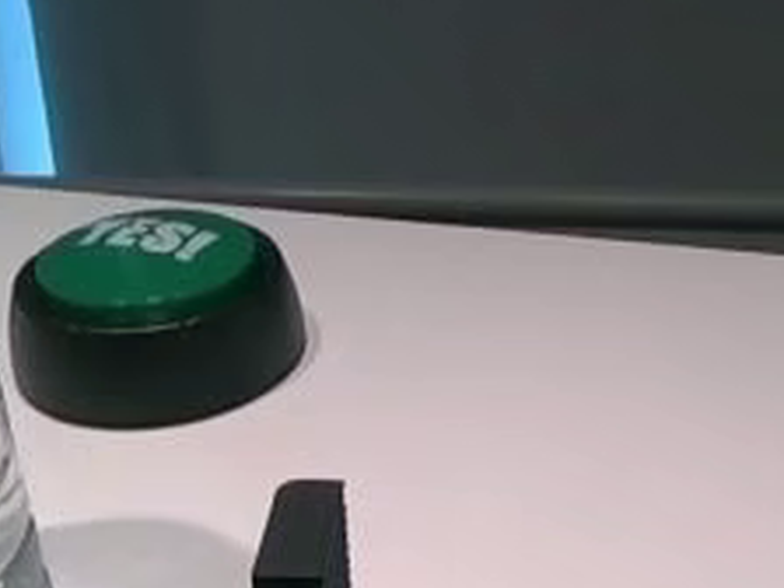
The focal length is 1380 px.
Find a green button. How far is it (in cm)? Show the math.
Pixel: (138, 267)
Edges: (36, 267), (250, 267)
Apparent size = 250 − 36 = 214 px
Actual size ≈ 6.1 cm
Depth = focal length × actual size ÷ apparent size = 1380 × 6.1 ÷ 214 = 39.3 cm
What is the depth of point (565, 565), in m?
0.337
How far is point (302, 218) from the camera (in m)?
0.513
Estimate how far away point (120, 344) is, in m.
0.379
